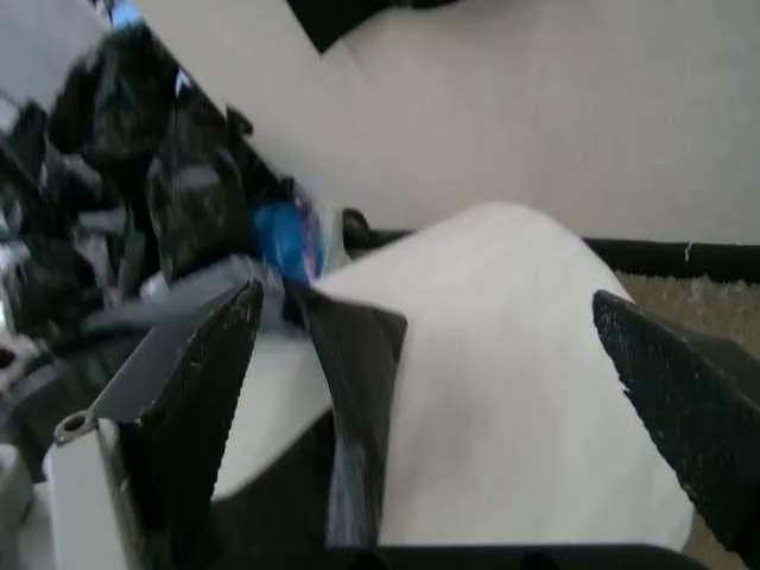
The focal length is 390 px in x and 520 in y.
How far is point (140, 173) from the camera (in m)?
0.864
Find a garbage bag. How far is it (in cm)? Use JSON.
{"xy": [196, 198], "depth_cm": 77.8}
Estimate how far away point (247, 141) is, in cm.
86.6
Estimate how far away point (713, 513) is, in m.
0.081
